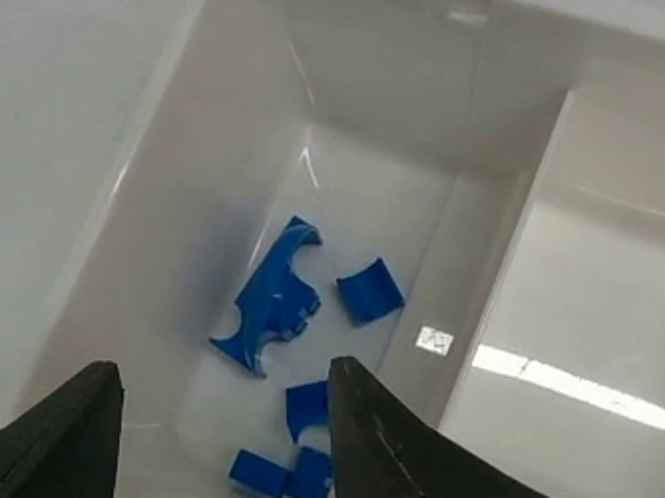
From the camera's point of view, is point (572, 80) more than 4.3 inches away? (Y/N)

Y

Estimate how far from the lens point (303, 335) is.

0.252 metres

